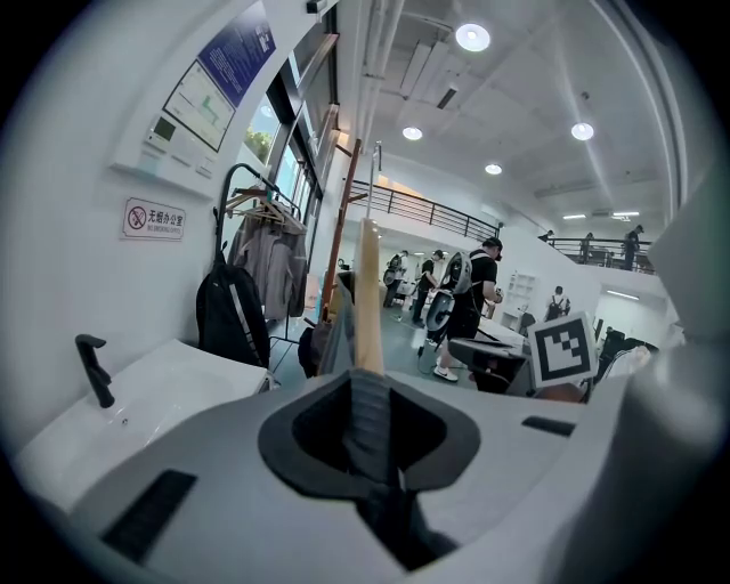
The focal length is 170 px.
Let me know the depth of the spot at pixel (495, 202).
Approximately 541.2 centimeters.
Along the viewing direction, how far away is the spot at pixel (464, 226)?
Roughly 545.4 centimeters.
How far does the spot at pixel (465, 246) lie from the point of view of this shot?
556.2 centimeters.
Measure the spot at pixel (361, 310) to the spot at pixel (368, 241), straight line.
Estimated: 4.8 centimeters.
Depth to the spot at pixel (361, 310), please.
10.4 centimeters, roughly.
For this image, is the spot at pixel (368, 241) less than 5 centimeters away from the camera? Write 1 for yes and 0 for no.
0
